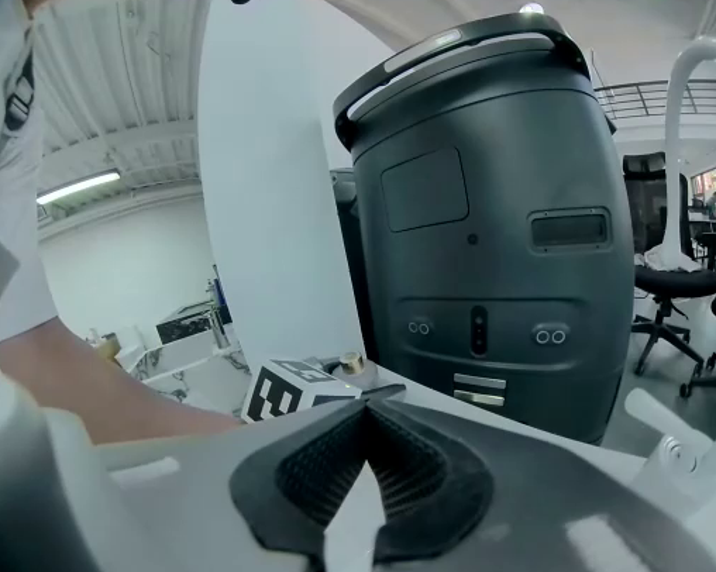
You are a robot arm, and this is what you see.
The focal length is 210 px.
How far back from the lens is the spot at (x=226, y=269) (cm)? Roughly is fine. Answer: 38 centimetres
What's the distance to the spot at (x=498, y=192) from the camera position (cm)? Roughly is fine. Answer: 26 centimetres
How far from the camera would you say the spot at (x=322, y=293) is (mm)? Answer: 416 millimetres
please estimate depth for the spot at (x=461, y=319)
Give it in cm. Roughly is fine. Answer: 34 centimetres
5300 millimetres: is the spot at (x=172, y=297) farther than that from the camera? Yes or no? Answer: no
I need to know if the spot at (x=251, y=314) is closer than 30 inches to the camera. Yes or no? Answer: yes
